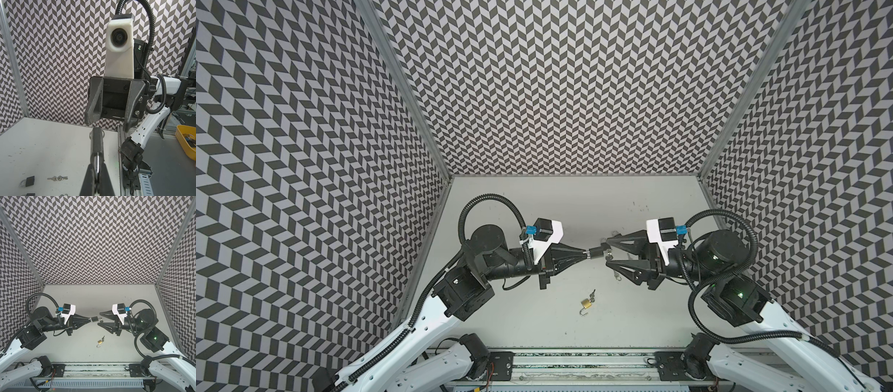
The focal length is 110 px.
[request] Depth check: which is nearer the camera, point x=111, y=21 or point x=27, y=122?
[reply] point x=111, y=21
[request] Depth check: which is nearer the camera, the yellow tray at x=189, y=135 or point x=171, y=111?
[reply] point x=171, y=111
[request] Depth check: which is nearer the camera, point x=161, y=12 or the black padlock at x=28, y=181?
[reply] black padlock at x=28, y=181
